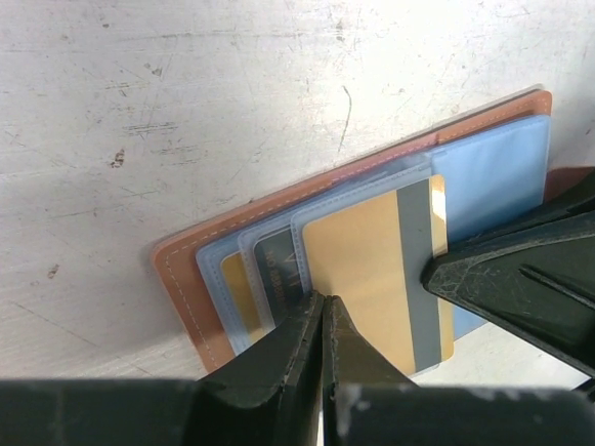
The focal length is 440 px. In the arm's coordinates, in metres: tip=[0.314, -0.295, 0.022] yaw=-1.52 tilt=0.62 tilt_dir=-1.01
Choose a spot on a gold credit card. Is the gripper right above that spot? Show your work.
Gold credit card: at (371, 245)
Where the gripper would land: (302, 279)
Error right in the picture ≈ 0.024 m
Error up in the picture ≈ 0.011 m
Picture right, in the arm's axes = (cos(yaw), sin(yaw)) = (cos(-1.52), sin(-1.52)) = (0.051, -0.999)
Picture up, in the arm's axes = (-sin(yaw), cos(yaw)) = (0.999, 0.051)
Move = error right * picture right + error up * picture up = 0.024 * (0.051, -0.999) + 0.011 * (0.999, 0.051) = (0.012, -0.023) m
Goal = tip + move = (0.314, -0.295) + (0.012, -0.023) = (0.326, -0.318) m
Distance to move = sqrt(0.012^2 + (-0.023)^2) = 0.026 m
Lined up (within 0.02 m)? 0.026 >= 0.02, so no
